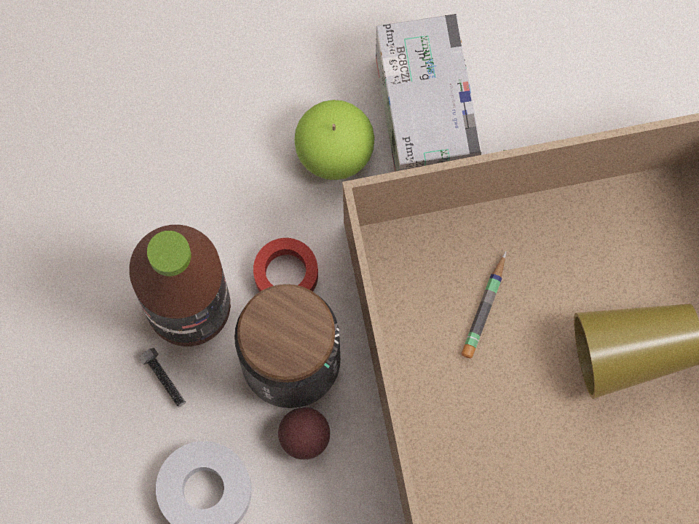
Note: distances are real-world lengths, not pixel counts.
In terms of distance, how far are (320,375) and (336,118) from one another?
0.211m

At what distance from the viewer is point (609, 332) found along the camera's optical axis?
1.578 meters

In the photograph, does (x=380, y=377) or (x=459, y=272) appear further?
(x=459, y=272)

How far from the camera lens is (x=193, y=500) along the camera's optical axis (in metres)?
1.617

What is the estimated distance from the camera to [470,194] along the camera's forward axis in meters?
1.637

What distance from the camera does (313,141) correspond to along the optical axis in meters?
1.628

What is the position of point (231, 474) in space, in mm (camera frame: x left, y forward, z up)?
(89, 1602, -161)

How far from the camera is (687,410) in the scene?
1.628 meters

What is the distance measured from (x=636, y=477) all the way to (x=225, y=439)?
317 mm

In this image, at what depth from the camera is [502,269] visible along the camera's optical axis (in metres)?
1.649

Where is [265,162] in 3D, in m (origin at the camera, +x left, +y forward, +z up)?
(0.067, 1.680, 0.079)

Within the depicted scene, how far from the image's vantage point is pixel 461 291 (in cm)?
165.1

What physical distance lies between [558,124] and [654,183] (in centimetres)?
9.0

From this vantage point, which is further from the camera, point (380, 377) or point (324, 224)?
point (324, 224)

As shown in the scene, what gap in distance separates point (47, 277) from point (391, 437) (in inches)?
12.06

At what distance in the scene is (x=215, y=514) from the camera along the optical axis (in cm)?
159.5
